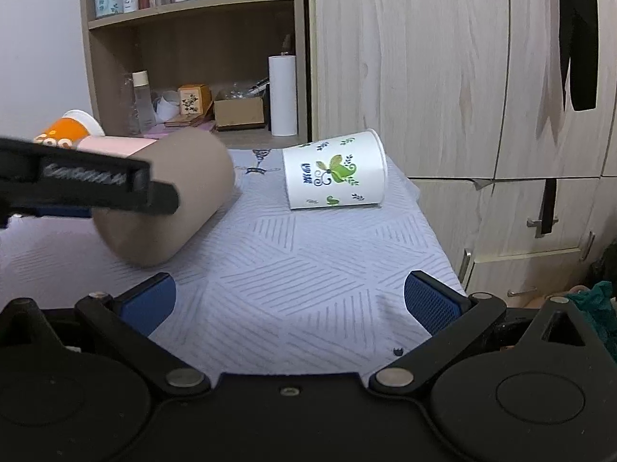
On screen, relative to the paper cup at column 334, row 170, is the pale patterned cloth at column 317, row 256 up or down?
Down
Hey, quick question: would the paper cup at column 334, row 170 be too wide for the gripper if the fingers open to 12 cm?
No
